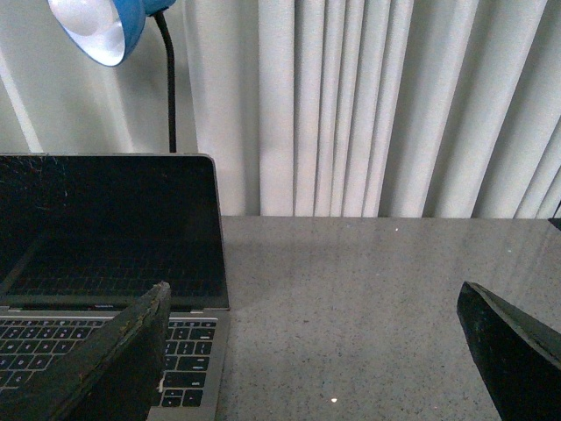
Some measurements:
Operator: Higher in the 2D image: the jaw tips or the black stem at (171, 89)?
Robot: The black stem at (171, 89).
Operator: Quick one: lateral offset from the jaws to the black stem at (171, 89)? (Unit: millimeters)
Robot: Left: 153 mm.
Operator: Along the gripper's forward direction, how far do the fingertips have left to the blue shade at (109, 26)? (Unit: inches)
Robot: 12.8 in.
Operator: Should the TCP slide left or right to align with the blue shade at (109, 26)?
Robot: Left.
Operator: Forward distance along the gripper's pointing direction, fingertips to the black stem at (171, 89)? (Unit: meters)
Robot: 0.401 m.
